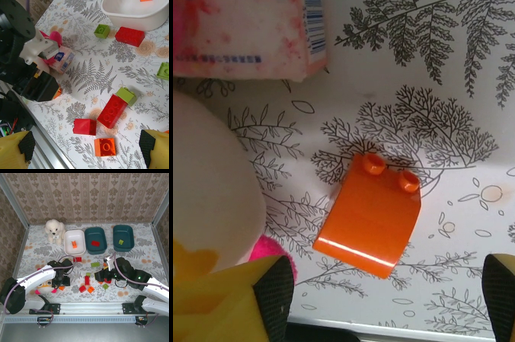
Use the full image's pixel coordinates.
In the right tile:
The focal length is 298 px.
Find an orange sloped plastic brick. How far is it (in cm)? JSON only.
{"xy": [369, 224], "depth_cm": 11.0}
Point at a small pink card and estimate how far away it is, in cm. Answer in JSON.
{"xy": [241, 30], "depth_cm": 7.9}
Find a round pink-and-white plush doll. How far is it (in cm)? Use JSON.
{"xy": [188, 197], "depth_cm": 8.1}
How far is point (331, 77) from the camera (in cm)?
11.2
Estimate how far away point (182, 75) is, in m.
0.087
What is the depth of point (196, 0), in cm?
7.6
